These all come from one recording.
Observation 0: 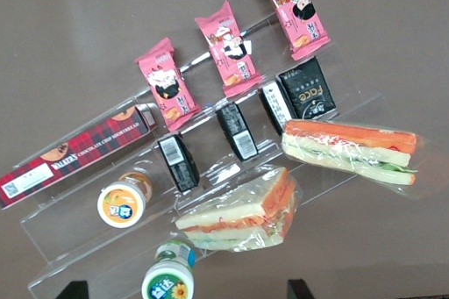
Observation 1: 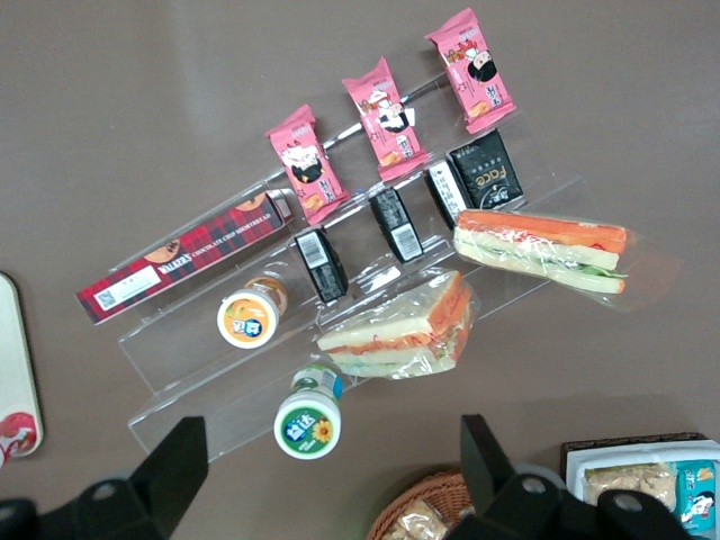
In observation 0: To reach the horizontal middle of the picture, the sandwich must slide left.
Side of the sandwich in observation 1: right.
